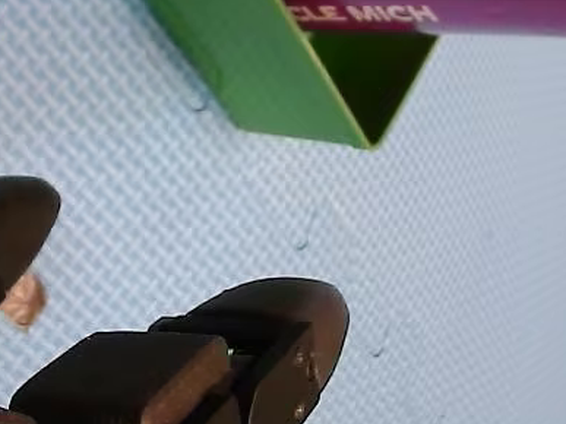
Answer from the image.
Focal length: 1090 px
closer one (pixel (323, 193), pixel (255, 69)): Pixel (255, 69).
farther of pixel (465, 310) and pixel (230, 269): Pixel (465, 310).
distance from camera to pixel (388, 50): 25.7 centimetres.
